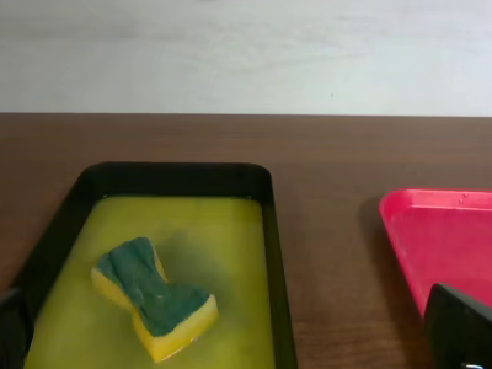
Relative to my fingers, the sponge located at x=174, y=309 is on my left.
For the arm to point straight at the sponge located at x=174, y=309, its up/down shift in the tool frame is 12.8 cm down.
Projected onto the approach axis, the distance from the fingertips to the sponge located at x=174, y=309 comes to 12.4 cm.
